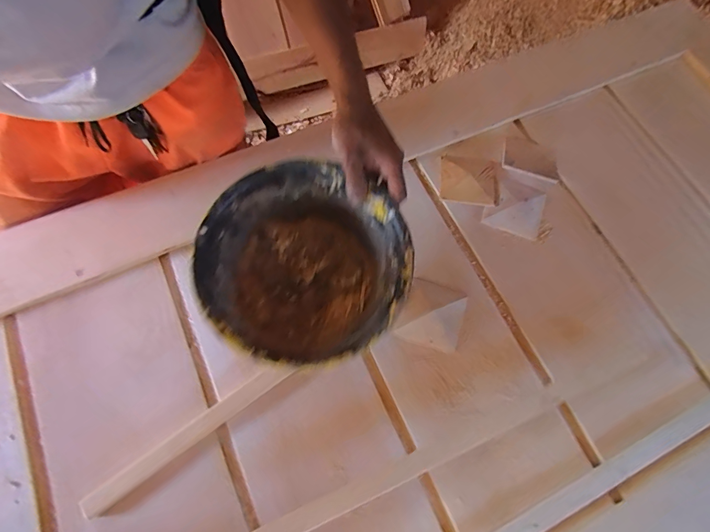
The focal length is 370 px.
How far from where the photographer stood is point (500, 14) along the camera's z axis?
1549 mm

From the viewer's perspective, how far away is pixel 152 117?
0.500 meters

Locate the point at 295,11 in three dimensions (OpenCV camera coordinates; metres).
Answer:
(-0.065, -0.280, 0.409)

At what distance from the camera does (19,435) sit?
1.532 feet

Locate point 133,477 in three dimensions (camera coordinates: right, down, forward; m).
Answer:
(-0.269, 0.257, 0.452)

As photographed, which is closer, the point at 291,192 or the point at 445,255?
the point at 291,192

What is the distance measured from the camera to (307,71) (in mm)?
1483

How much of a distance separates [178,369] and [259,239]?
8.20 inches

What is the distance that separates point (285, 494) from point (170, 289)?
313 mm

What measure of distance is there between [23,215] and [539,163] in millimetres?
805

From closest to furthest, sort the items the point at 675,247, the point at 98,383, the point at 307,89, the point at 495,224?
the point at 98,383, the point at 495,224, the point at 675,247, the point at 307,89

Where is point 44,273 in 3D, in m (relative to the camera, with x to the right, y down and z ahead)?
(-0.435, 0.010, 0.521)

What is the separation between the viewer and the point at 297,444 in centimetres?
47.7

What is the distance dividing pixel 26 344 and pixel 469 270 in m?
0.627

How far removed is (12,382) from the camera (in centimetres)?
48.7

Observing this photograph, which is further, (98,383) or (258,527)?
(98,383)

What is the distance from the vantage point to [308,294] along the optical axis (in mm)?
471

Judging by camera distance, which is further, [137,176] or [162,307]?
[137,176]

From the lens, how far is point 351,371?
505 mm

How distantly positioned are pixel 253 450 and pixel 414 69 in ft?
5.304

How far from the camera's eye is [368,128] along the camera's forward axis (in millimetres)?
422

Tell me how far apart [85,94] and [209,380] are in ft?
1.236

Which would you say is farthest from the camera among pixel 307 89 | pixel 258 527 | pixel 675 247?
pixel 307 89
